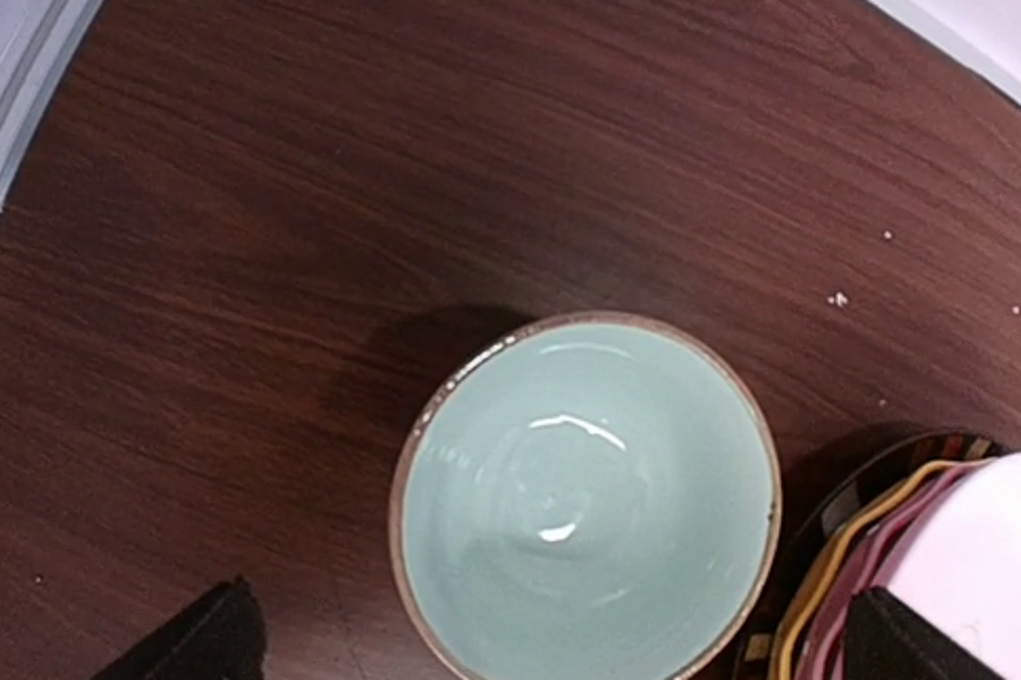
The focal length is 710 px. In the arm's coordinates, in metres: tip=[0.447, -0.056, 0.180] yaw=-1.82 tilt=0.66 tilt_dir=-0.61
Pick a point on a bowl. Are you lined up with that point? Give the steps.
Bowl: at (584, 495)
Where the gripper would land if lowered straight down: (454, 522)
Offset right in the image ≈ 0.044 m
Offset up in the image ≈ 0.005 m
Image right, in the arm's axes = (cos(yaw), sin(yaw)) = (cos(-1.82), sin(-1.82)) = (-0.247, -0.969)
Image up, in the arm's axes = (-sin(yaw), cos(yaw)) = (0.969, -0.247)
Move = offset right * image right + offset up * image up = 0.044 * (-0.247, -0.969) + 0.005 * (0.969, -0.247) = (-0.006, -0.044) m
New position = tip + move = (0.447, -0.056) + (-0.006, -0.044) = (0.441, -0.100) m
Distance to move = sqrt((-0.006)^2 + (-0.044)^2) = 0.044 m
Lined up (within 0.02 m)? 0.044 >= 0.02, so no
